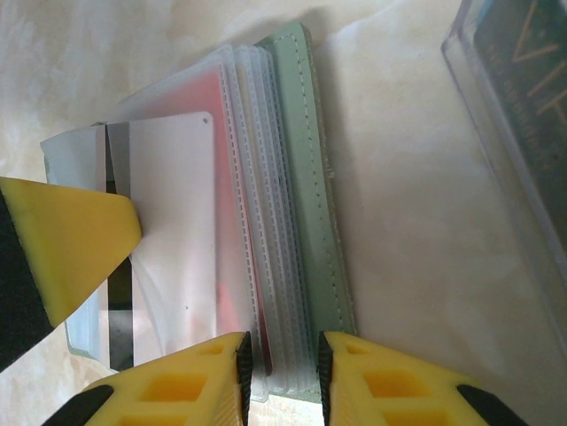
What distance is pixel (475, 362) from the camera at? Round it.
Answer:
approximately 0.08 m
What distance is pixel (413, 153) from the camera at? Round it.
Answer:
approximately 0.08 m
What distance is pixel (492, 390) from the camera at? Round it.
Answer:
approximately 0.08 m
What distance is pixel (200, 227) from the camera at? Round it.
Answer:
approximately 0.10 m
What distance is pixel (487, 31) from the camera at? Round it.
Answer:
approximately 0.07 m
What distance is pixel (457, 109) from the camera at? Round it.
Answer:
approximately 0.08 m
